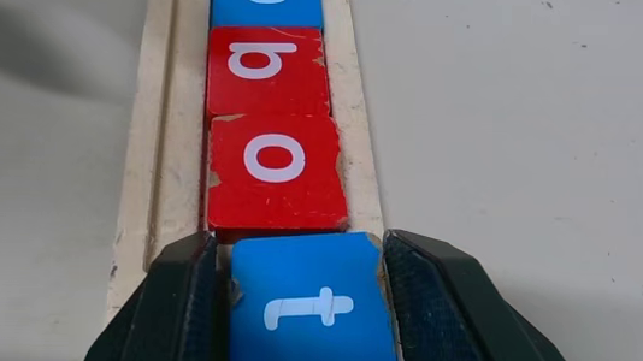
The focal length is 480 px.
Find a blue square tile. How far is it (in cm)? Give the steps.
Pixel: (311, 323)
Edge pixels: (230, 319), (389, 313)
Apparent span = √((389 - 230)² + (319 - 313)²) = 159 px
Physical span ≈ 3.0 cm
Distance from the camera = focal length × physical span / apparent span = 480 × 3.0 / 159 = 9.1 cm
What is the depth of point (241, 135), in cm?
11.2
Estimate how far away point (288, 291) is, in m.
0.09
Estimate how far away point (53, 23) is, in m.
0.14
